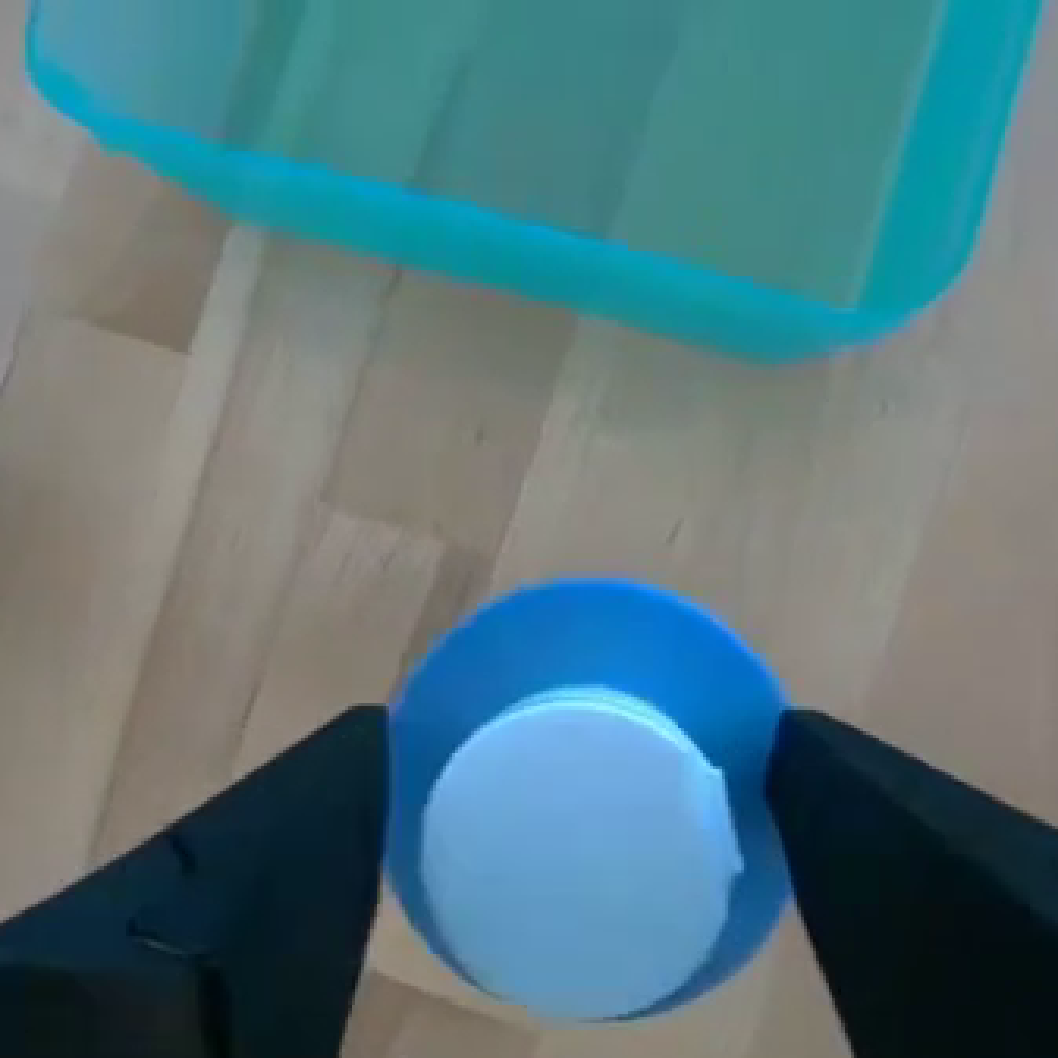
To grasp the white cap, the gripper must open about 2.9 centimetres.
